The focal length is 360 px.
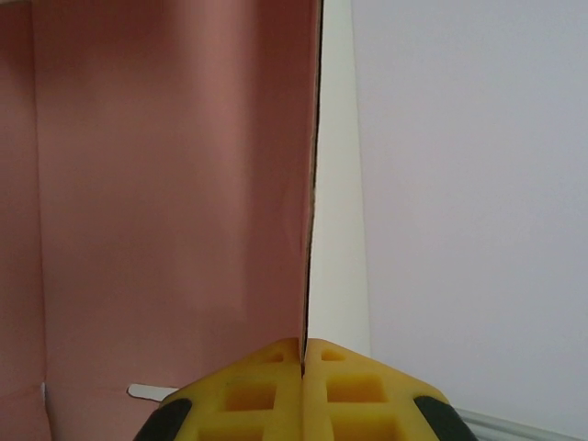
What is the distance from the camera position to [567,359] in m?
0.43

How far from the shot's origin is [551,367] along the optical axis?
44.3 cm

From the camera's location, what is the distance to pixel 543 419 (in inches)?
18.48

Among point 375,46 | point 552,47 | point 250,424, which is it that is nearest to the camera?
point 250,424

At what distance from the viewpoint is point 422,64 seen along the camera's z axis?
43.0 cm

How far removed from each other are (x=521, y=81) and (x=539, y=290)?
24.6 centimetres

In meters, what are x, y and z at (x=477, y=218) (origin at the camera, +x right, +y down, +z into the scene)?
(0.229, -0.002, 0.450)

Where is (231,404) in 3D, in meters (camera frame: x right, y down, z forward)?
(-0.013, 0.037, 0.072)

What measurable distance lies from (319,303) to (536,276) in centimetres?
26.8

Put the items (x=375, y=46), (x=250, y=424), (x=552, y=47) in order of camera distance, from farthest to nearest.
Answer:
(x=375, y=46), (x=552, y=47), (x=250, y=424)

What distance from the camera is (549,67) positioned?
37.3 centimetres

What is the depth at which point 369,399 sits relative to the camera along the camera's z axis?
0.07 meters

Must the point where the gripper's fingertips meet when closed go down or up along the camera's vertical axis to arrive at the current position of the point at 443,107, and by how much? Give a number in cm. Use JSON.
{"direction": "up", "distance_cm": 17.2}

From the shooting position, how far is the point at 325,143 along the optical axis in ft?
1.26

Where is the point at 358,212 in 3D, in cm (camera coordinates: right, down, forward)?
(8.9, -1.0, 50.9)

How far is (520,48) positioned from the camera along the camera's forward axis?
38.1cm

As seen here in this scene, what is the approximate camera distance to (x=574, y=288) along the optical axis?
0.41 metres

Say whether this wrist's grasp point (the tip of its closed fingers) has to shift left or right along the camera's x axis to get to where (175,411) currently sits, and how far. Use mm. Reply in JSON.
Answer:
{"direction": "left", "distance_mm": 21}

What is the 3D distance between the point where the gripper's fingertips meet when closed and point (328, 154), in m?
0.32

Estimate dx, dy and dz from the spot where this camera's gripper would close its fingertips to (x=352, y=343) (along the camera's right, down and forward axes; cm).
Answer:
(8.0, 14.0, 41.8)

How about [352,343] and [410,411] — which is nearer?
[410,411]

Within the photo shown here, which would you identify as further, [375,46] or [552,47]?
[375,46]

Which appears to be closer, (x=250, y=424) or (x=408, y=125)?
(x=250, y=424)

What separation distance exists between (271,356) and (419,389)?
3.2 cm

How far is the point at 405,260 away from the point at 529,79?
265 mm

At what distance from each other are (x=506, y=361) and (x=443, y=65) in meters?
0.39

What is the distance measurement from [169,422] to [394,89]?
466 mm
